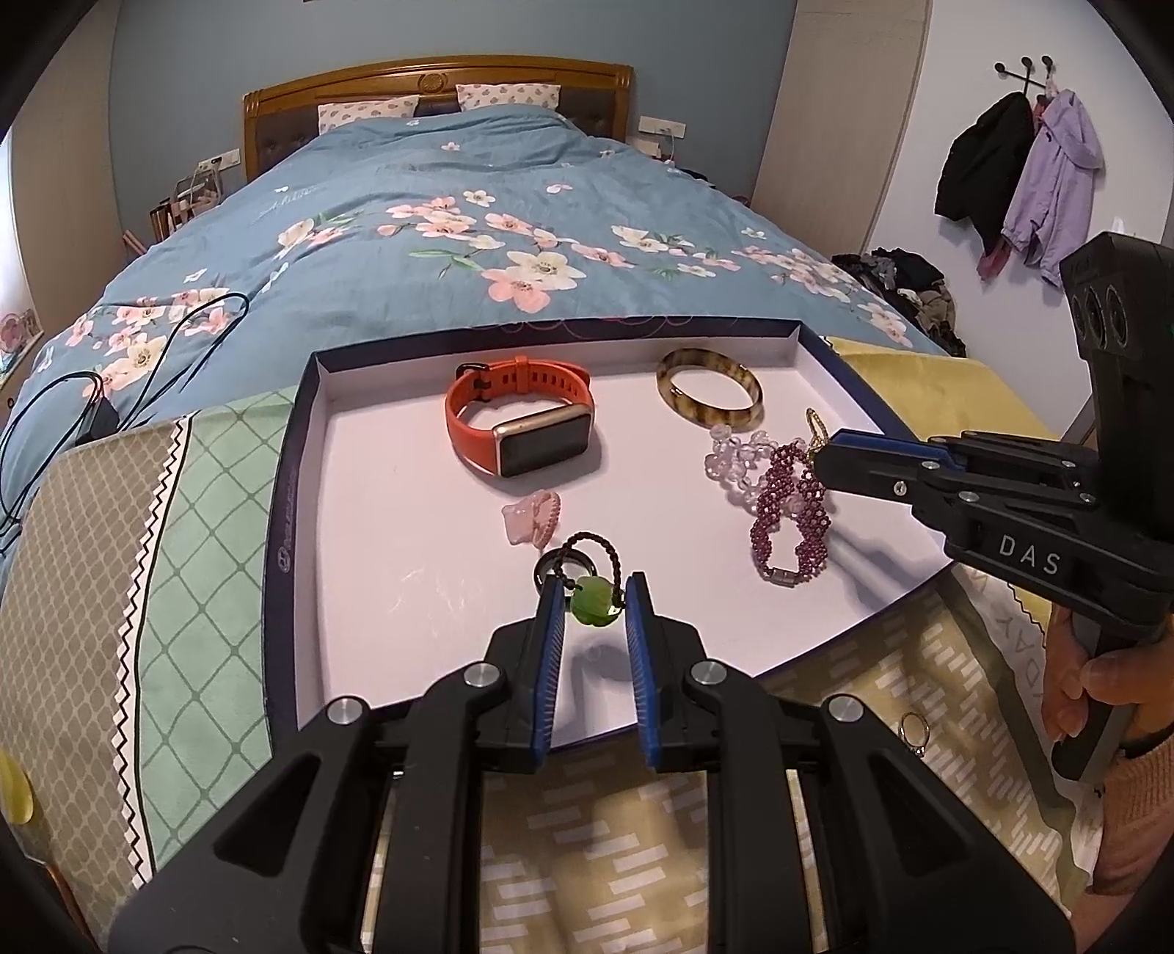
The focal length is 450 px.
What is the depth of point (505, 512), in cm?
16.8
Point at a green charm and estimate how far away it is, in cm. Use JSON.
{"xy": [593, 607], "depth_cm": 12.8}
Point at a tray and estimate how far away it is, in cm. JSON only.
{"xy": [393, 574], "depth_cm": 15.0}
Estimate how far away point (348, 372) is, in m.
0.20
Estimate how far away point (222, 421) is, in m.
0.18
